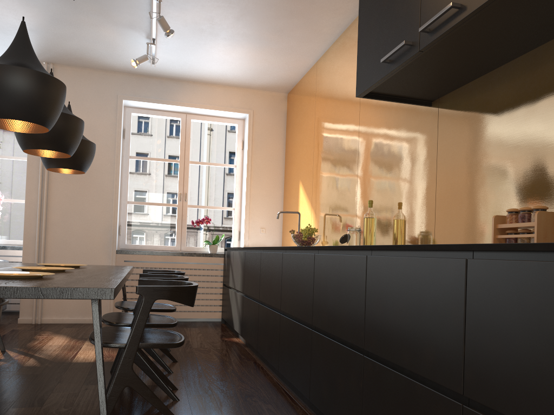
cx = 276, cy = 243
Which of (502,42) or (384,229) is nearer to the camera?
(502,42)

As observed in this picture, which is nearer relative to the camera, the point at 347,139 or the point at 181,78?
the point at 347,139

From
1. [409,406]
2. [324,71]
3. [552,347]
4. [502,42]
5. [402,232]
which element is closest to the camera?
[552,347]

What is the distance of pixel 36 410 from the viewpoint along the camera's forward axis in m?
2.42

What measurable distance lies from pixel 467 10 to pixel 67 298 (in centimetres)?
185

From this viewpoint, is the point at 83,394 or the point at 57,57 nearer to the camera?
the point at 83,394

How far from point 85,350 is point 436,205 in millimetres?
2904

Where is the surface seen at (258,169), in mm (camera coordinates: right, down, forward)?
(-217, -882, 5734)

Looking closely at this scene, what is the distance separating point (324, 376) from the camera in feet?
7.65

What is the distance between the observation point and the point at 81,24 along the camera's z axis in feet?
13.8

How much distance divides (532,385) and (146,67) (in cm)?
503

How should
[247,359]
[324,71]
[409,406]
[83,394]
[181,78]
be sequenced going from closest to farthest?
1. [409,406]
2. [83,394]
3. [247,359]
4. [324,71]
5. [181,78]

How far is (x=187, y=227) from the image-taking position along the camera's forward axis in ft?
181

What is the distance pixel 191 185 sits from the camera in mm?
55468

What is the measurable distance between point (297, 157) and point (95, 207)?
7.51ft

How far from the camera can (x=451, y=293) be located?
4.55ft

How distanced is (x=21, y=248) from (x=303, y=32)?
13.2ft

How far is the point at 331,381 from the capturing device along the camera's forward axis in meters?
2.24

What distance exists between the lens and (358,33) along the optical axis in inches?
105

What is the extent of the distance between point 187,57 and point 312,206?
1.97 m

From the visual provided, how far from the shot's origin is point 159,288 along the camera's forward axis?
87.6 inches

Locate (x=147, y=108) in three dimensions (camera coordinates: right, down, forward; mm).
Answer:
(-1522, -1589, 5620)

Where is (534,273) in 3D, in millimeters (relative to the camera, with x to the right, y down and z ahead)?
(588, 68, 1091)
